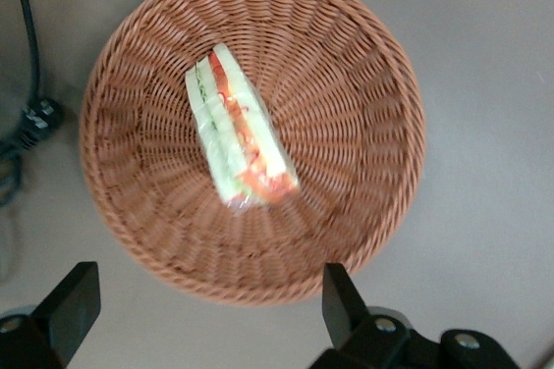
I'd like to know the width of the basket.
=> about 288mm
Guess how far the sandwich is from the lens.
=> about 268mm
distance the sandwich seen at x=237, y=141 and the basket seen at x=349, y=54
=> about 145mm
